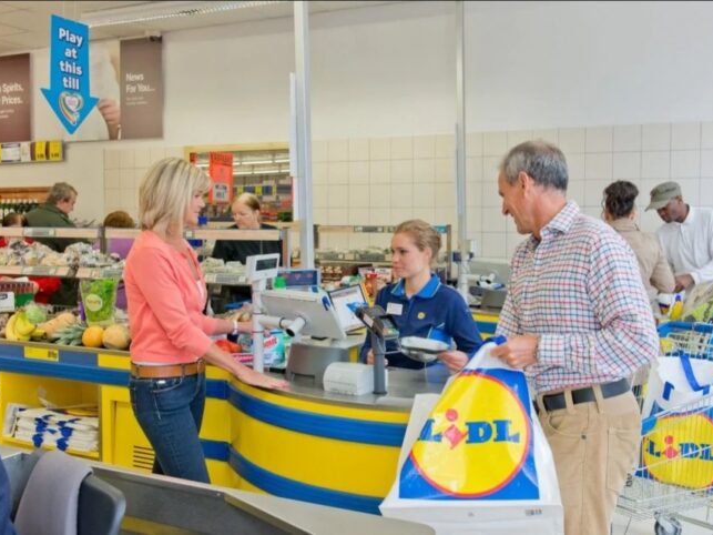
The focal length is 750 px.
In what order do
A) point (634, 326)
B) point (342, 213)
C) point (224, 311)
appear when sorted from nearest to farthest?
point (634, 326)
point (224, 311)
point (342, 213)

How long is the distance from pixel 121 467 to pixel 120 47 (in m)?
8.37

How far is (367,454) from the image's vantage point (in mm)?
2877

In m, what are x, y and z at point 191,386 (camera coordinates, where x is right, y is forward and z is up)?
(-0.64, 2.90, -0.46)

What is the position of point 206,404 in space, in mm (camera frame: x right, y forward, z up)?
(-754, 3777, -690)

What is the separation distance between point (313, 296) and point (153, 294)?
0.63m

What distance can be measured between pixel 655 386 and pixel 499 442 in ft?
3.70

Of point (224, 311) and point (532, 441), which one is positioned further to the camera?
point (224, 311)

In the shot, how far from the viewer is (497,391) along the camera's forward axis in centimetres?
221

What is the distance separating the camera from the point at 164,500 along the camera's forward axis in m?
1.95

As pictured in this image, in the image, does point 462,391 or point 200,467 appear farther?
point 200,467

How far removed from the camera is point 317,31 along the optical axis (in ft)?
27.8

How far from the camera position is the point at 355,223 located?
8.34m

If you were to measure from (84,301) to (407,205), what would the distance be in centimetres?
442

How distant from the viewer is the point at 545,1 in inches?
292

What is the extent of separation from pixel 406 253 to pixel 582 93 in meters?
4.54

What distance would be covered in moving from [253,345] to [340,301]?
18.4 inches

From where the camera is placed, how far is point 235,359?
3329mm

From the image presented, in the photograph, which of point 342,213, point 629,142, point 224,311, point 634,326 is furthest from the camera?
point 342,213

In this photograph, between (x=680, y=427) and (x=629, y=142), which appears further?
(x=629, y=142)

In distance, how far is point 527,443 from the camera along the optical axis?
213cm

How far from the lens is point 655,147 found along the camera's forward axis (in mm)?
7016

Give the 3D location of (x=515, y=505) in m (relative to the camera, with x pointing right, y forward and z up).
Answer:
(0.44, 2.07, -0.66)
